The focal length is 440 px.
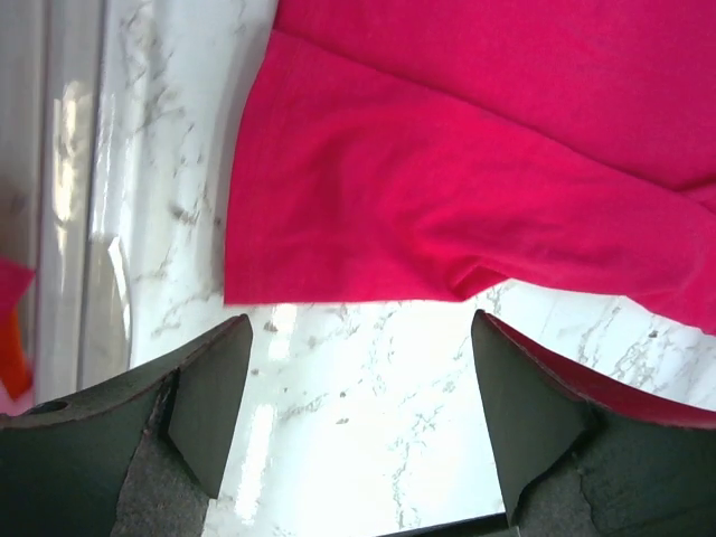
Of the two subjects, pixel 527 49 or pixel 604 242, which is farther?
pixel 604 242

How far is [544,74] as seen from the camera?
0.276 metres

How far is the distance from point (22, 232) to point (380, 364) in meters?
0.227

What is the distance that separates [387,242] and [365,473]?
206 mm

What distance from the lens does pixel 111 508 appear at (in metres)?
0.069

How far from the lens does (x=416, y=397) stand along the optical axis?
1.151 feet

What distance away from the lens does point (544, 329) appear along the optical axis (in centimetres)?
37.8

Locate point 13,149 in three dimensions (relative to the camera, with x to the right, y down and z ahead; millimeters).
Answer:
(-155, -54, 192)

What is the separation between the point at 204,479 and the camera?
10.5 cm

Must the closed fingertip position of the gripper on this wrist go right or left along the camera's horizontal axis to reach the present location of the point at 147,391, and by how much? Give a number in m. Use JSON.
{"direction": "left", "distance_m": 0.040}

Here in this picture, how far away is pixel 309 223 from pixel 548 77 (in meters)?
0.179

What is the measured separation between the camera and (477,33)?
24.9 cm

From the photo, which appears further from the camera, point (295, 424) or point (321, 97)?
point (295, 424)

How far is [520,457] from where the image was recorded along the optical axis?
4.06 inches

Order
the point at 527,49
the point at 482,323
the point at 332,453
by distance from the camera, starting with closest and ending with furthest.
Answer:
1. the point at 482,323
2. the point at 527,49
3. the point at 332,453

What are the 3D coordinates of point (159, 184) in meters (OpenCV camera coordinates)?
(-0.103, -0.044, 0.220)

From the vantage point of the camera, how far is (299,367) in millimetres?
296

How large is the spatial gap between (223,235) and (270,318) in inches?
2.42

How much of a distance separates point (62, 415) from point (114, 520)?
2.0cm

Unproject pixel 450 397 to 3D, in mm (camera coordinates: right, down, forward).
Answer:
(72, 106, 366)

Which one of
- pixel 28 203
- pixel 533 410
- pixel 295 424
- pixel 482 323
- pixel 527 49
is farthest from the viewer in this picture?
pixel 295 424

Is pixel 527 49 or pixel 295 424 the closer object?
pixel 527 49

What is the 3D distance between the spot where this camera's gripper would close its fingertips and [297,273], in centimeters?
12.1

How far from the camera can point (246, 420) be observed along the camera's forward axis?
0.297 metres

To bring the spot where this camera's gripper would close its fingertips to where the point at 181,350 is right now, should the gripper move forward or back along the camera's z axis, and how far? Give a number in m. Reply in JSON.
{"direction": "back", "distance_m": 0.040}

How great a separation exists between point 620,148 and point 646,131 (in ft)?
0.087

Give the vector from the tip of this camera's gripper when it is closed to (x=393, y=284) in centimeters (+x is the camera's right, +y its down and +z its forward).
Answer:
(2.1, -0.9, 14.4)
